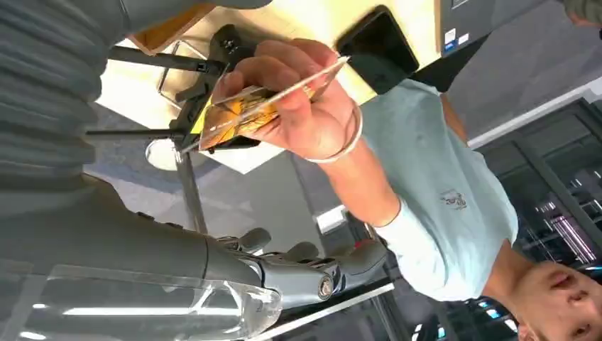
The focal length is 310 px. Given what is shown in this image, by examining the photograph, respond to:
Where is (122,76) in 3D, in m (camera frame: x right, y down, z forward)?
(-0.208, -0.112, 0.354)

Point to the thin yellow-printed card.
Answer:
(263, 99)

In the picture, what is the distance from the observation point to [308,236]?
1.02m

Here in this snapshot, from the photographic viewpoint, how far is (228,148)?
47.2 centimetres

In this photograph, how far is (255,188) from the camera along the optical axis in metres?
1.17

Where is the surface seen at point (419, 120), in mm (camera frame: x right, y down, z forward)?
(262, -117, 682)

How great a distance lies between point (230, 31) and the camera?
31.0cm

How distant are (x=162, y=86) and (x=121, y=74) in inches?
1.83

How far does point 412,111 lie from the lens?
69.3 centimetres

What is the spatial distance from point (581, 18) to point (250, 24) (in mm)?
866

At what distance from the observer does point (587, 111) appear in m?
3.00

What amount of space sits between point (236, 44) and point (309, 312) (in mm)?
789

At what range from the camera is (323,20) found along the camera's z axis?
382mm

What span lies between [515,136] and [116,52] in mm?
3936

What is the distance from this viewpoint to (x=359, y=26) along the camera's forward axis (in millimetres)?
402
